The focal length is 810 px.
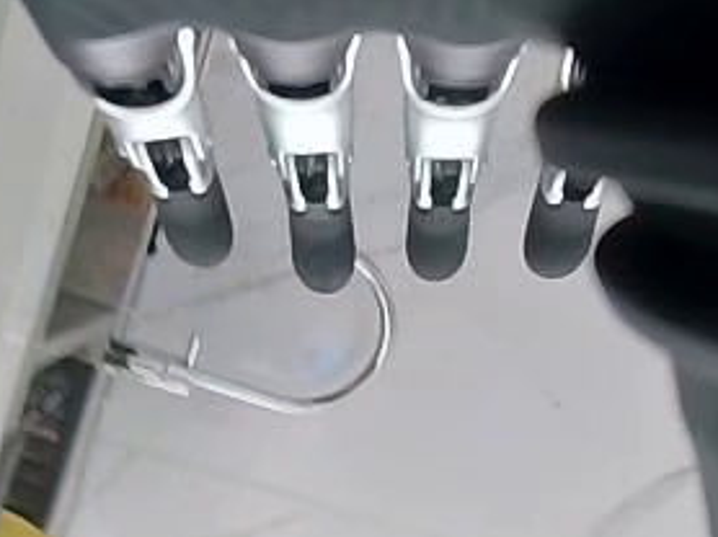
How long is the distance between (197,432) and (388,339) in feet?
0.854

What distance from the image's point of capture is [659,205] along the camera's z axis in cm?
6.2

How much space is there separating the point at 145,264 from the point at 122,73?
2.883ft

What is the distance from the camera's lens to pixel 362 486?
3.293 ft

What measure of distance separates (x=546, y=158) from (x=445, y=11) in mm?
15

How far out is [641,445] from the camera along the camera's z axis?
1.038 m

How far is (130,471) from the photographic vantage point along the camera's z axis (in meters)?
0.968

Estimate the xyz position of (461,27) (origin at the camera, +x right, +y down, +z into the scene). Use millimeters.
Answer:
(8, -19, 70)

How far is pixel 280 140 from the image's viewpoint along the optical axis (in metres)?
0.147

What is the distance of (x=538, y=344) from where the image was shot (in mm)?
1017

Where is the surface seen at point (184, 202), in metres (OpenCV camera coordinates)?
(-0.034, -0.012, 0.166)

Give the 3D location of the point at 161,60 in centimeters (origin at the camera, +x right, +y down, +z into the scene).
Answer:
(-2.4, -2.4, 10.8)

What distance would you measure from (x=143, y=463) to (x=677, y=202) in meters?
0.988

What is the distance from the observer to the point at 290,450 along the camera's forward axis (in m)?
0.992

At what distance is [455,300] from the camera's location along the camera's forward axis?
1005 millimetres

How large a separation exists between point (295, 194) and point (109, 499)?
2.965ft

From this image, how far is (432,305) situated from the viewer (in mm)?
1002
